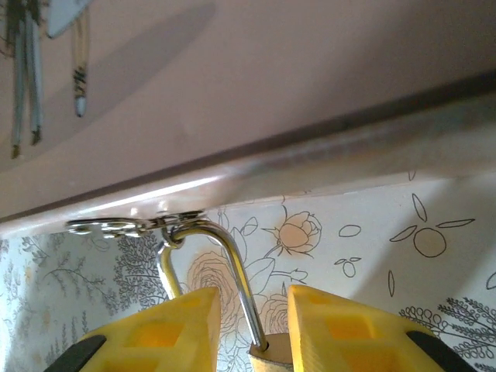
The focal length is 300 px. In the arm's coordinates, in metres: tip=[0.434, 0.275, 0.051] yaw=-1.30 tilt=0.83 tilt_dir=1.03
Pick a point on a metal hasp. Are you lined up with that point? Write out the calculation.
Metal hasp: at (115, 228)
Spot straight below the gripper: (304, 282)
Gap right in the picture ≈ -0.006 m
Gap up in the picture ≈ 0.023 m
Picture right, in the arm's axes = (cos(yaw), sin(yaw)) = (cos(-1.30), sin(-1.30)) = (0.267, -0.964)
Picture up, in the arm's axes = (-sin(yaw), cos(yaw)) = (0.964, 0.267)
Move = gap right × picture right + gap up × picture up = -0.006 × (0.267, -0.964) + 0.023 × (0.964, 0.267) = (0.021, 0.012) m
New position = tip + move = (0.434, 0.275) + (0.021, 0.012) = (0.455, 0.287) m
Length of the move = √(0.021² + 0.012²) = 0.024 m
Lined up (within 0.02 m)? 0.024 ≥ 0.02, so no
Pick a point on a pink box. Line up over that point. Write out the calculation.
Pink box: at (232, 77)
Spot straight below the gripper: (304, 282)
Gap right in the picture ≈ 0.037 m, after correcting for the viewing angle (in raw pixels, the point is left of the landing spot)
Gap up in the picture ≈ 0.041 m
Picture right, in the arm's axes = (cos(yaw), sin(yaw)) = (cos(-1.30), sin(-1.30)) = (0.267, -0.964)
Picture up, in the arm's axes = (-sin(yaw), cos(yaw)) = (0.964, 0.267)
Move = gap right × picture right + gap up × picture up = 0.037 × (0.267, -0.964) + 0.041 × (0.964, 0.267) = (0.049, -0.025) m
New position = tip + move = (0.434, 0.275) + (0.049, -0.025) = (0.483, 0.250) m
Length of the move = √(0.049² + (-0.025)²) = 0.055 m
Lined up before moving (within 0.02 m)? 0.055 ≥ 0.02, so no
